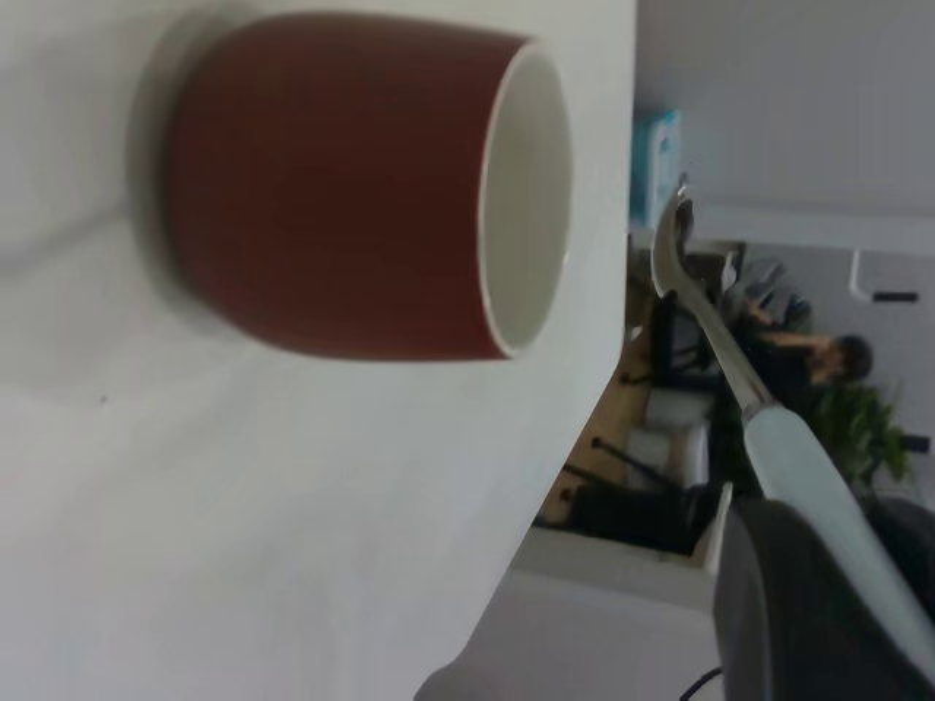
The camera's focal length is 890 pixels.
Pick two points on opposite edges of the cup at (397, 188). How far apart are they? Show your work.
True span ≈ 11.0 cm
Edge pixels: (160, 176), (569, 198)
Span in pixels = sqrt((569 - 160)^2 + (198 - 176)^2) = 410 px
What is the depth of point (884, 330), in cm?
341.7
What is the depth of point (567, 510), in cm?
285.5
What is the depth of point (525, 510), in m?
0.574
